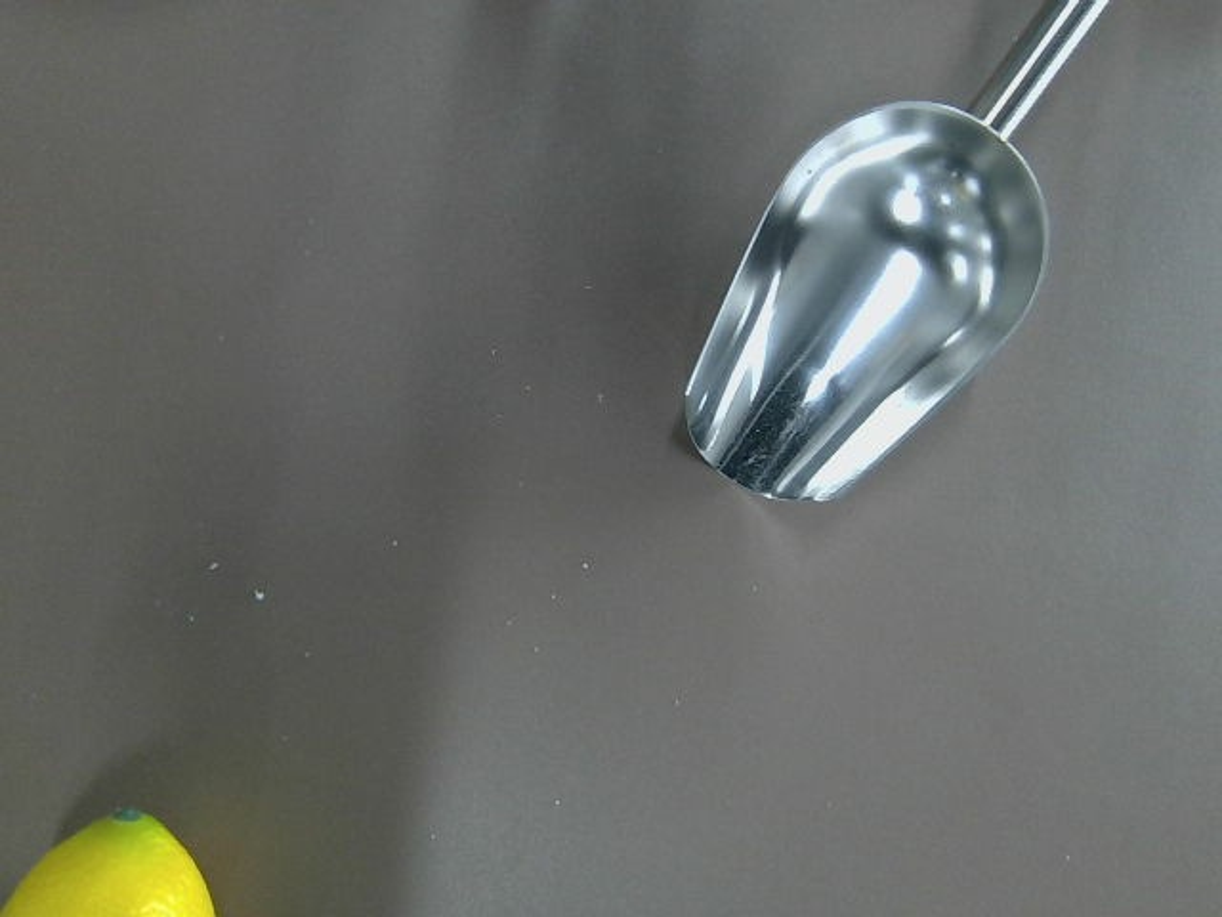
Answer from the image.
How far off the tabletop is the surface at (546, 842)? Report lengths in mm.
Its height is 0 mm.
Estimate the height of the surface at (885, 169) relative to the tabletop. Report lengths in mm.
Its height is 30 mm.
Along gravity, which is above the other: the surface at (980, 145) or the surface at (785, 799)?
The surface at (980, 145) is higher.
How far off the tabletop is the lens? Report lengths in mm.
It's 330 mm up.
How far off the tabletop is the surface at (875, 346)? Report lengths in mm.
Its height is 19 mm.
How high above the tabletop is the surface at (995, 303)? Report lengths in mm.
Its height is 29 mm.
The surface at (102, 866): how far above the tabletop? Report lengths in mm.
Its height is 45 mm.
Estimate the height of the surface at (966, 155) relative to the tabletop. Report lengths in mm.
It's 40 mm up.
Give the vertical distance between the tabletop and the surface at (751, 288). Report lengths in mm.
It's 21 mm up.
